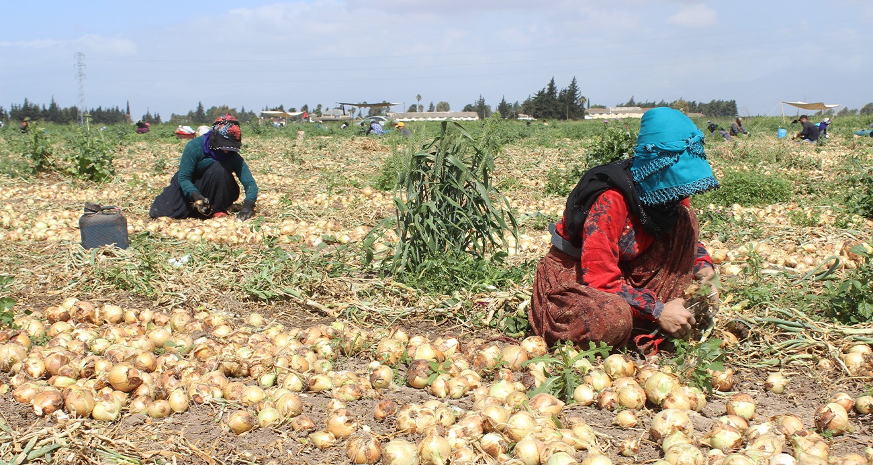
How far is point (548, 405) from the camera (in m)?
2.105
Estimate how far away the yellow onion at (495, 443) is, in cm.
189.1
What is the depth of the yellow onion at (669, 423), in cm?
195.8
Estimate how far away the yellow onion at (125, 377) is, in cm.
243.0
